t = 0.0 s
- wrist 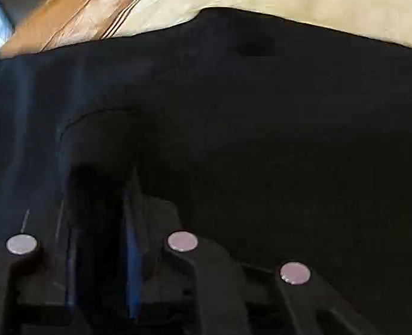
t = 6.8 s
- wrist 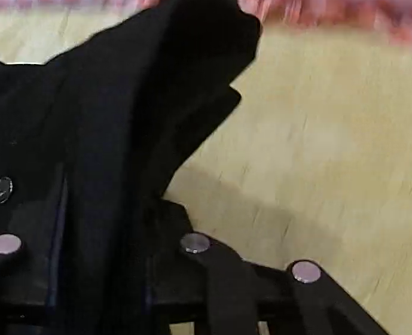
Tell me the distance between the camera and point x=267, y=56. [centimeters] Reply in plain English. The camera's distance to point x=267, y=56 comes out to 29.4 cm.
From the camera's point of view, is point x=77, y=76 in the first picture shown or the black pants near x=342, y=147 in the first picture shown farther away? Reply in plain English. Checking the black pants near x=342, y=147 in the first picture shown against point x=77, y=76 in the first picture shown, the farther from the camera turns out to be point x=77, y=76 in the first picture shown.
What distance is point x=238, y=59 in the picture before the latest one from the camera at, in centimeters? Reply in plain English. From where the picture was taken, point x=238, y=59 in the picture before the latest one is about 20.3 cm away.
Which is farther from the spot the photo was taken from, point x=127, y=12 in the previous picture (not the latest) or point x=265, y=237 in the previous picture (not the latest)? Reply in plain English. Comparing point x=127, y=12 in the previous picture (not the latest) with point x=265, y=237 in the previous picture (not the latest), the object at greater depth is point x=127, y=12 in the previous picture (not the latest).
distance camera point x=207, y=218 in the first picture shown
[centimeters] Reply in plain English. The camera sees point x=207, y=218 in the first picture shown at a depth of 15.1 cm.
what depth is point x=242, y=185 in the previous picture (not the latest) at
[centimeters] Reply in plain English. Point x=242, y=185 in the previous picture (not the latest) lies at roughly 15.8 cm from the camera.
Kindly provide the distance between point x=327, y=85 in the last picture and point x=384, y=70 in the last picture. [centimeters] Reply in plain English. The distance from point x=327, y=85 in the last picture to point x=384, y=70 in the last picture is 5.5 cm.
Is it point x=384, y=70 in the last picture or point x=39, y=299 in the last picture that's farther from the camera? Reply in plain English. Of point x=384, y=70 in the last picture and point x=39, y=299 in the last picture, the one sitting further away is point x=384, y=70 in the last picture.
